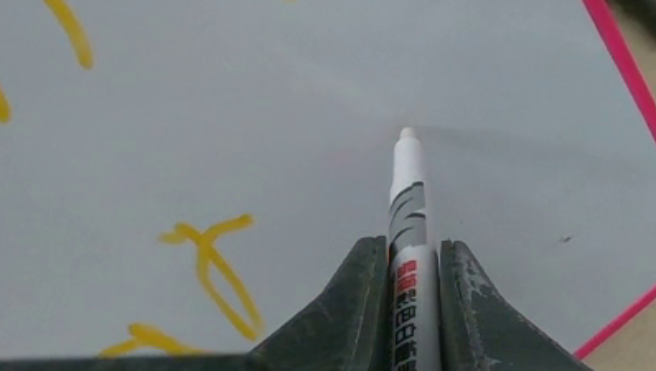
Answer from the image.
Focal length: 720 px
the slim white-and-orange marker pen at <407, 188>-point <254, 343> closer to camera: slim white-and-orange marker pen at <407, 188>
